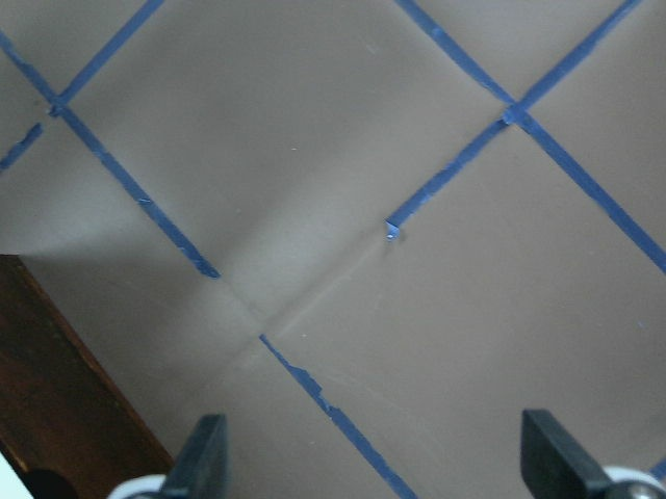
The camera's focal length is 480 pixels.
Relative to the camera, pixel 478,304 sits at a depth of 337 mm.
The range from the camera to pixel 407,263 is 342 mm.
Pixel 616,292 has a depth from the camera of 326 mm.
The camera is separated from pixel 301,340 by 351 mm.
